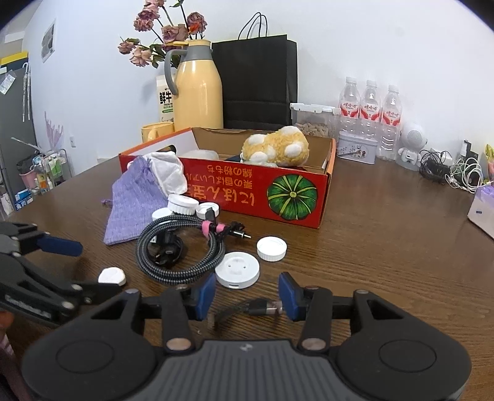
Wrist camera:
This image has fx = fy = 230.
Input: How broad is the white lid at (237,272) (centimeters)? Number only.
Output: 3.9
Input: Need depth of the white lid at (237,272) from the camera. Report lengths in centimeters. Number only.
Output: 20.0
Input: Which is closer to the camera if you compare the red cardboard box and the yellow plush toy?
Output: red cardboard box
